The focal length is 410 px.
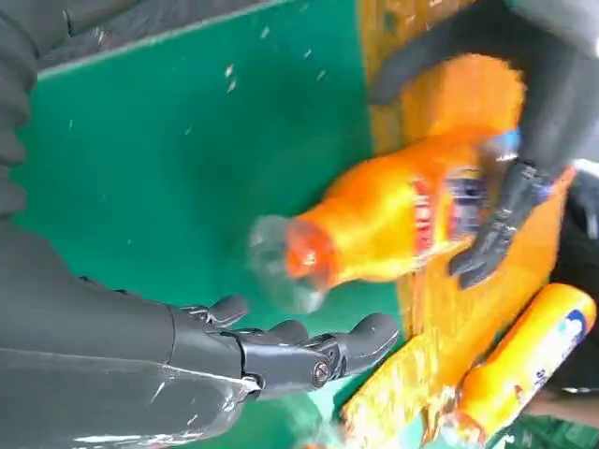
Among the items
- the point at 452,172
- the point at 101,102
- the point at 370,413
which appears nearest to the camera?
the point at 101,102

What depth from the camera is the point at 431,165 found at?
273 millimetres

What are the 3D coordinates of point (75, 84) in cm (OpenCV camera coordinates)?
(-9.9, -6.2, 17.9)

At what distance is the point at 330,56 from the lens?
0.258 m

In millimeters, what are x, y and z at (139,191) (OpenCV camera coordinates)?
(-83, -17, 210)

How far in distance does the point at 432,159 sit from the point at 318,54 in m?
0.103

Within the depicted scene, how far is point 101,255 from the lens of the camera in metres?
0.208

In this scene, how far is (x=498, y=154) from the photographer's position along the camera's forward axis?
287 mm

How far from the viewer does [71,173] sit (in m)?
0.188

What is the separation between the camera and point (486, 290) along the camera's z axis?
1.613 feet

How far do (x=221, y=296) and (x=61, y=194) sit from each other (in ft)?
0.374

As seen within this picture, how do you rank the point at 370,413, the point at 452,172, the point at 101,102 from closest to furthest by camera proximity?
the point at 101,102 → the point at 452,172 → the point at 370,413

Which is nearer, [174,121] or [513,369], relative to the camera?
[174,121]

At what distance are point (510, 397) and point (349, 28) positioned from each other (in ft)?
1.532

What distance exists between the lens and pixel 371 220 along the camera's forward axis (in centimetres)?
25.0

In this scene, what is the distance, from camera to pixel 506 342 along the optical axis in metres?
0.533

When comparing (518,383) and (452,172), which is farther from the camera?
(518,383)

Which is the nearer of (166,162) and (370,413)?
(166,162)

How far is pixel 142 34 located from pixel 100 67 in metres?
0.025

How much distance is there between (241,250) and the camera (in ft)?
0.856

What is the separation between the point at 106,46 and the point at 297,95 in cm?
11.0

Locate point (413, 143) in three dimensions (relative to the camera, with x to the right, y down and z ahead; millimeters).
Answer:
(92, -65, 326)

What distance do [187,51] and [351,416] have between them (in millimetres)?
351
